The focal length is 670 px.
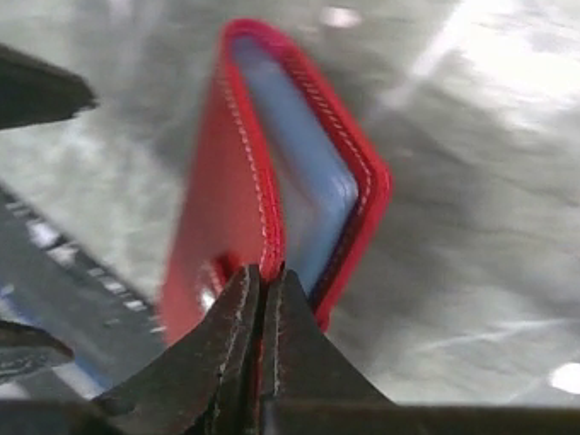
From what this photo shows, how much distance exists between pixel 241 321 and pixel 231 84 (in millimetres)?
68

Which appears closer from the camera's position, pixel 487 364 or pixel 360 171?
pixel 360 171

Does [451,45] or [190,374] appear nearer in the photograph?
[190,374]

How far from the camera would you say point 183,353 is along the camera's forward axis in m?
0.10

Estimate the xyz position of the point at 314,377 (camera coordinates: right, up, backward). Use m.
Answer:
(0.003, -0.020, -0.086)

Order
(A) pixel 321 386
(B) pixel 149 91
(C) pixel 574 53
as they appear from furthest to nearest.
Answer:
(B) pixel 149 91, (C) pixel 574 53, (A) pixel 321 386

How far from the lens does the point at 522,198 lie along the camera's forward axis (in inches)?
6.10

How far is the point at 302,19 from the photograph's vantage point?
0.18m

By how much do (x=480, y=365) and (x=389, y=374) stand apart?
3.1cm

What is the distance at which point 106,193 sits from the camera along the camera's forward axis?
10.34 inches

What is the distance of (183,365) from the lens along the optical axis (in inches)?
3.55

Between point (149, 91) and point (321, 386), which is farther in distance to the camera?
point (149, 91)

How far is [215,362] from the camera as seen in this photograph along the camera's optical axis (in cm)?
9.2

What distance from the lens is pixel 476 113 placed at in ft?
0.51

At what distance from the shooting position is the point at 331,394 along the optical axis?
80mm

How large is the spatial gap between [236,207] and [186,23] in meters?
0.08

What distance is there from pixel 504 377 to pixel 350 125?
0.08 meters

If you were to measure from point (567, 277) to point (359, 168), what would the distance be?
5.7 centimetres

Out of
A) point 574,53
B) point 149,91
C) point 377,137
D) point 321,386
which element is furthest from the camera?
point 149,91

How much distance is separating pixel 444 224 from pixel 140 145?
118 millimetres

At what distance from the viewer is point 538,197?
15.2 cm

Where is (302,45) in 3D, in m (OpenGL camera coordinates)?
(0.003, 0.046, -0.180)

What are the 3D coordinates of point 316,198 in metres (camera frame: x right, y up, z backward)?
(0.006, 0.004, -0.142)
